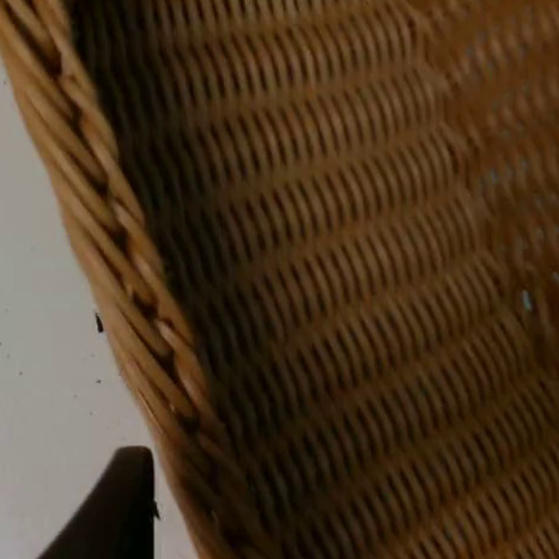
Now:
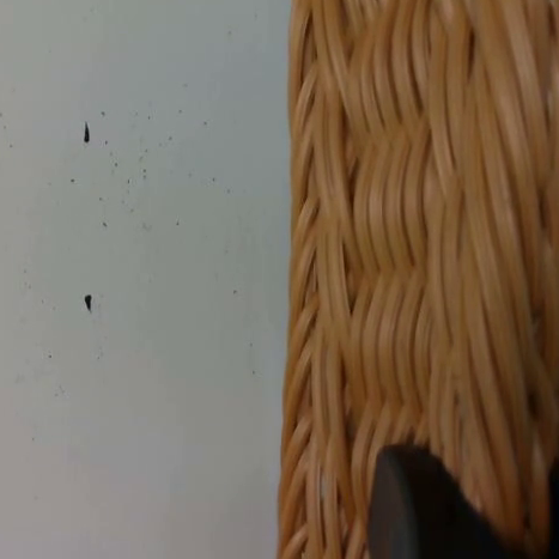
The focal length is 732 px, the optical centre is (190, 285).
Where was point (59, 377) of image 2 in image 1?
out of view
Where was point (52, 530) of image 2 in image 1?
out of view
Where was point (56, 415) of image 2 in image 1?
out of view
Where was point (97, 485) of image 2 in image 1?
out of view
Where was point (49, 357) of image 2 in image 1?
out of view
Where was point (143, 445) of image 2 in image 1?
out of view
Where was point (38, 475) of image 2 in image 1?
out of view
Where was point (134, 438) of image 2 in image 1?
out of view
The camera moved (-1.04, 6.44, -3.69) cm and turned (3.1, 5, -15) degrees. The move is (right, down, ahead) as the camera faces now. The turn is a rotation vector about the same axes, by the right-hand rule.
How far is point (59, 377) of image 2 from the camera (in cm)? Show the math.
Match in image 1: out of view, so can't triangulate
Estimated depth ≈ 23.6 cm
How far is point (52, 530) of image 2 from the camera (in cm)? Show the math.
Match in image 1: out of view, so can't triangulate
Estimated depth ≈ 23.3 cm
